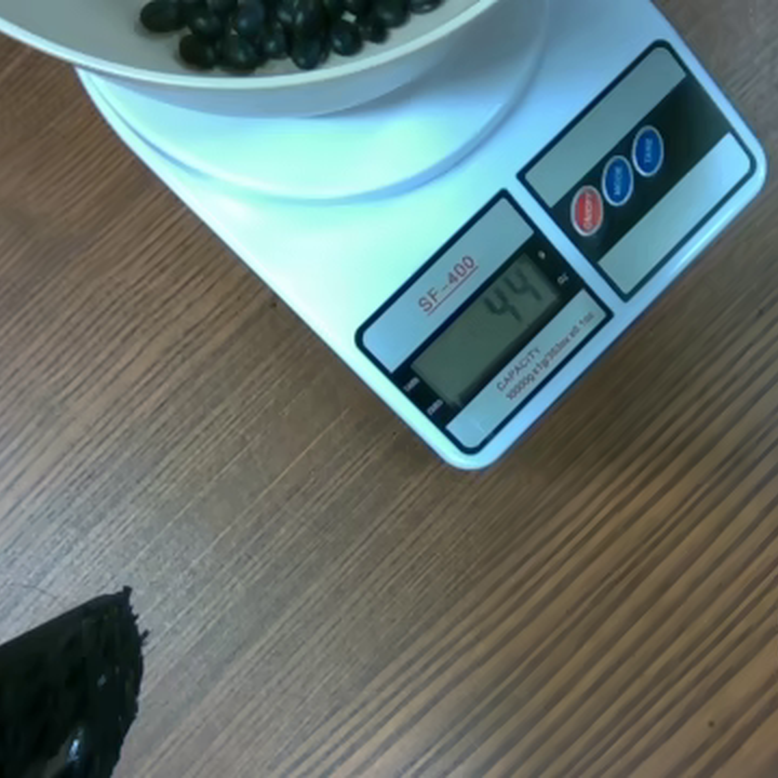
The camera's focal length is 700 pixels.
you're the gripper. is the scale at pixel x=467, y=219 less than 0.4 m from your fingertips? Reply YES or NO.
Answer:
YES
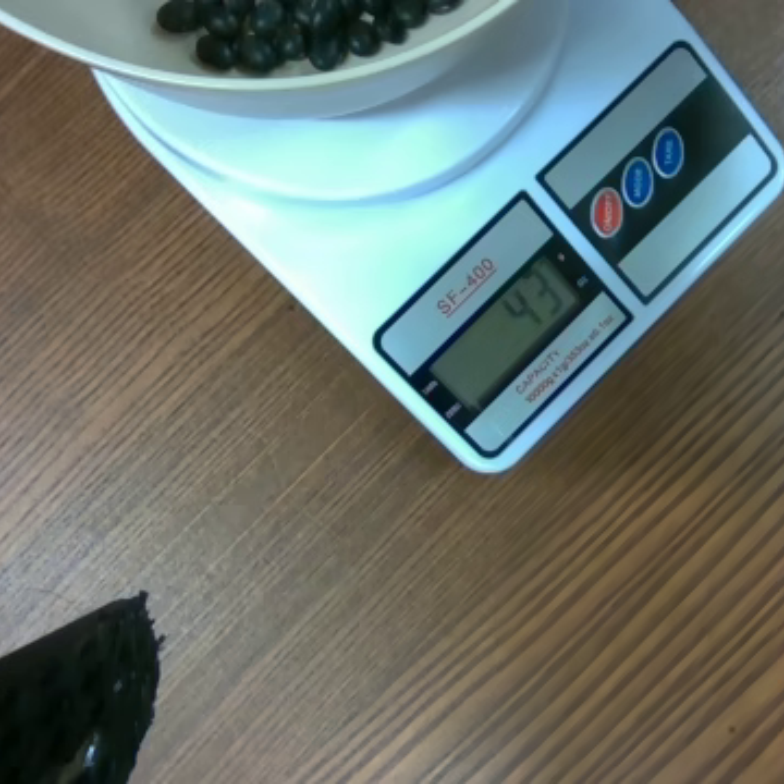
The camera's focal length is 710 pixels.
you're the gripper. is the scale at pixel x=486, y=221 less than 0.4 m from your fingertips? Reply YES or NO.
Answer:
YES
